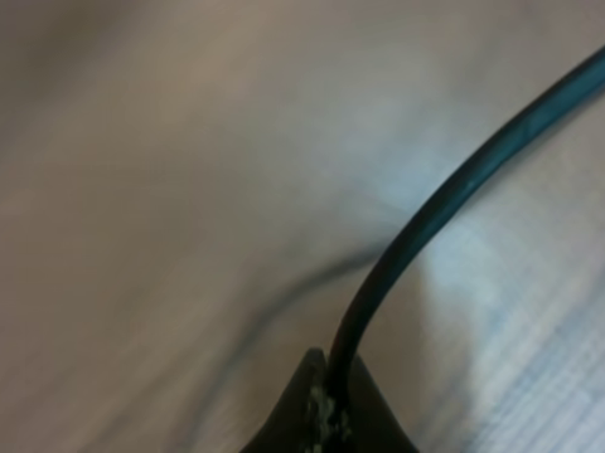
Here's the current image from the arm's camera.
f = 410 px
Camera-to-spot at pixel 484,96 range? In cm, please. 19.4 centimeters
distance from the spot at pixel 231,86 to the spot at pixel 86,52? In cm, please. 9.1 centimeters
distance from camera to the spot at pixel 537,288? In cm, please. 18.2 centimeters
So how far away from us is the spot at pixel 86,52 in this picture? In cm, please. 24.7 centimeters
